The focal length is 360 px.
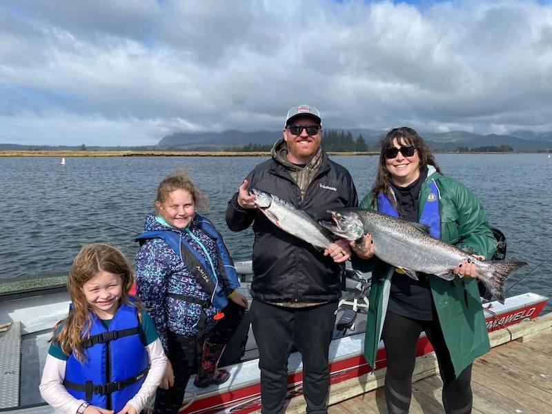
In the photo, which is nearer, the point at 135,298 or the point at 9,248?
the point at 135,298

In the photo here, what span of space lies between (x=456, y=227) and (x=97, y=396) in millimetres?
3212

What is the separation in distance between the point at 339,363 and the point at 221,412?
62.2 inches

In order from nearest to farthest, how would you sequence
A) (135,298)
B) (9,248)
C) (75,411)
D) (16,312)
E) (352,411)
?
(75,411) → (135,298) → (352,411) → (16,312) → (9,248)

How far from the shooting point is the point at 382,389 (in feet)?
16.3

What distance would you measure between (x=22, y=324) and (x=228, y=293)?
384 centimetres

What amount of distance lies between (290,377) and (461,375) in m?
1.93

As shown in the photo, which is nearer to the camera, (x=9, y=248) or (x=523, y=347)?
(x=523, y=347)

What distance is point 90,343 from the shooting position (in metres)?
2.61

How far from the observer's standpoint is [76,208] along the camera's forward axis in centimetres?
2277

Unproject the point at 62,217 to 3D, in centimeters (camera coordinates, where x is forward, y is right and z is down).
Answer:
(2059, -1209, 57)

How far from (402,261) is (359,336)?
2.28 metres

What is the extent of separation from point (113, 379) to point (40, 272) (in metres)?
12.3

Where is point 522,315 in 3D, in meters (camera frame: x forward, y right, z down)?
(6.50, 4.41, 1.94)

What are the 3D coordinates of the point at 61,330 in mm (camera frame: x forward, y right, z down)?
(2539, -1496, 860)

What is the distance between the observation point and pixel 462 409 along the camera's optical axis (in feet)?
10.8

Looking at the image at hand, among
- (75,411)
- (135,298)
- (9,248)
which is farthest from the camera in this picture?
(9,248)

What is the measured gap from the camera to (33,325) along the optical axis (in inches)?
218

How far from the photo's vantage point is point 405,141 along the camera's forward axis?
10.7ft

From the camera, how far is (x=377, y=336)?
339 cm

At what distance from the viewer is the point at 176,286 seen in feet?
11.0

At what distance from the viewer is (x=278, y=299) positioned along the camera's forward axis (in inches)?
135

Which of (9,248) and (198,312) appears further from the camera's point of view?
(9,248)
